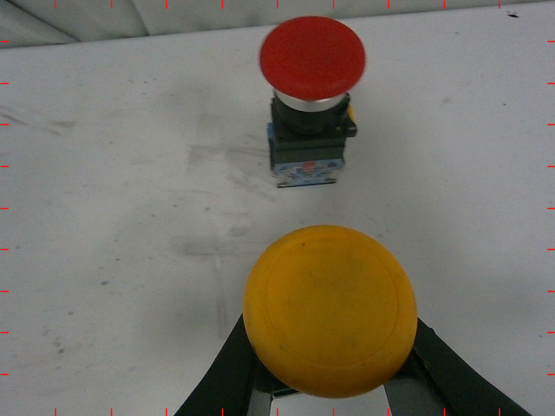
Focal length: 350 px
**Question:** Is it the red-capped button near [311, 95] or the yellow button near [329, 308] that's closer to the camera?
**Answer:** The yellow button.

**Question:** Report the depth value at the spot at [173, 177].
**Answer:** Approximately 18.4 cm.

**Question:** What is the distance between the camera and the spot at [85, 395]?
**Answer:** Approximately 14.3 cm.

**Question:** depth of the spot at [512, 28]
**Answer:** Approximately 22.4 cm.

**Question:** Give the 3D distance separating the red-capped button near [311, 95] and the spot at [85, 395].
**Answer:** Approximately 15.1 cm.

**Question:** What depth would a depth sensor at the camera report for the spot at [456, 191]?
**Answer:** Approximately 17.9 cm.

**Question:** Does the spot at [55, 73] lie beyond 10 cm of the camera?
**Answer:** Yes.

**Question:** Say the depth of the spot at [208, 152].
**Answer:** Approximately 19.0 cm.

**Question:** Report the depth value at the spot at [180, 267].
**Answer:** Approximately 16.4 cm.

